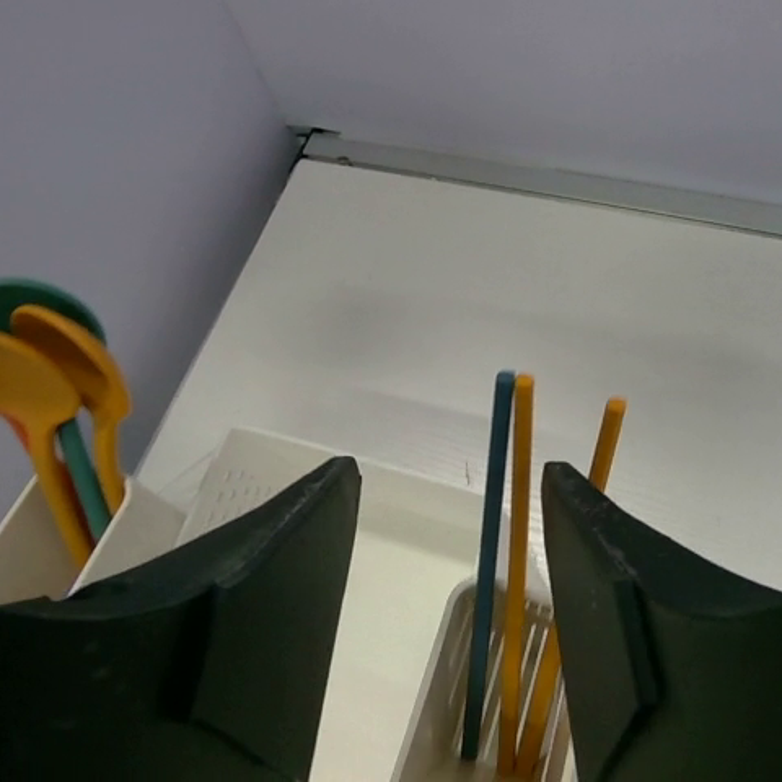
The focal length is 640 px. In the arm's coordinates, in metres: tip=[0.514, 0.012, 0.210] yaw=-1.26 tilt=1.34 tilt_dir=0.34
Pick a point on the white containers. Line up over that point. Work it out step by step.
White containers: pixel (440, 660)
Spot straight below the gripper: (507, 599)
Gap right in the image ≈ -0.011 m
Gap up in the image ≈ -0.037 m
Image right, in the arm's axes = (cos(yaw), sin(yaw)) = (cos(-1.26), sin(-1.26)) = (0.306, -0.952)
Image up, in the arm's axes = (-sin(yaw), cos(yaw)) = (0.952, 0.306)
Move = gap right × image right + gap up × image up = -0.011 × (0.306, -0.952) + (-0.037) × (0.952, 0.306) = (-0.039, -0.001) m
Target = tip + move = (0.514, 0.012) + (-0.039, -0.001) = (0.475, 0.011) m
Length of the move = √((-0.039)² + (-0.001)²) = 0.039 m
Lined up before the move (within 0.02 m)? 0.039 ≥ 0.02, so no
